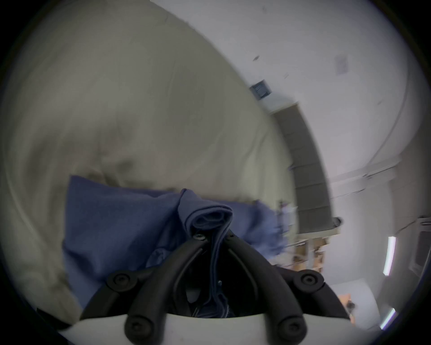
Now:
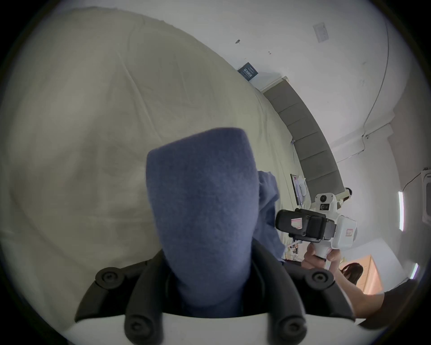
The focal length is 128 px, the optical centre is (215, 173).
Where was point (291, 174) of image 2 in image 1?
[279, 201]
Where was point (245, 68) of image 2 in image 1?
[259, 85]
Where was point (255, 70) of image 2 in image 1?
[270, 89]
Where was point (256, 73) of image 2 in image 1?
[270, 92]
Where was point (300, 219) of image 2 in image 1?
hidden
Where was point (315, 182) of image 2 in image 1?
[305, 213]
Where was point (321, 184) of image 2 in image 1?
[311, 216]
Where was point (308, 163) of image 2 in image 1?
[302, 192]
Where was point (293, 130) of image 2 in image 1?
[294, 156]
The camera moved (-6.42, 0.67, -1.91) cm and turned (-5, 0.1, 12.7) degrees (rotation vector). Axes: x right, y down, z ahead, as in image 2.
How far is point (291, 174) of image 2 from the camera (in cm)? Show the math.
Match in image 1: (279, 201)
Lens distortion: too large to triangulate
Depth by eye: about 56.2 cm
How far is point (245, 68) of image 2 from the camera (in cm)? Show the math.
Match in image 1: (259, 85)
Lens distortion: too large to triangulate
Depth by eye: about 86.9 cm
